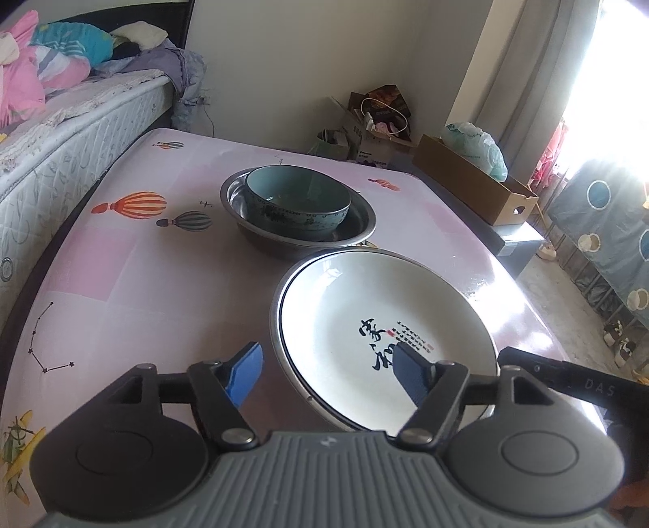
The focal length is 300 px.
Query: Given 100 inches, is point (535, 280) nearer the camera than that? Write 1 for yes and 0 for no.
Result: 1
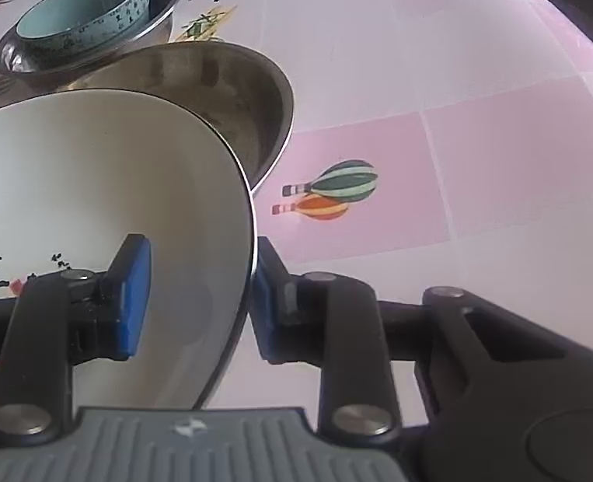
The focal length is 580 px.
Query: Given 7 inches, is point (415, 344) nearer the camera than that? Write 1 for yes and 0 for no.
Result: 1
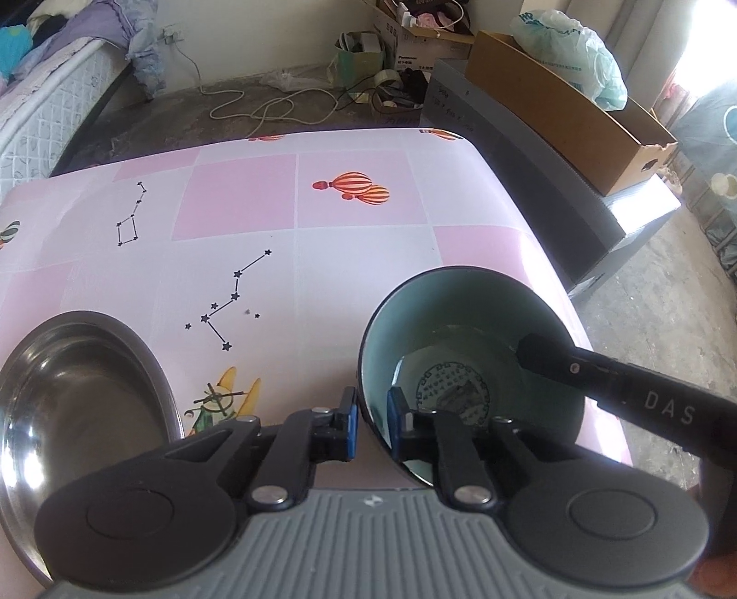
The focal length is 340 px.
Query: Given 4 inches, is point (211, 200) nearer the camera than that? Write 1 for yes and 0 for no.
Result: 0
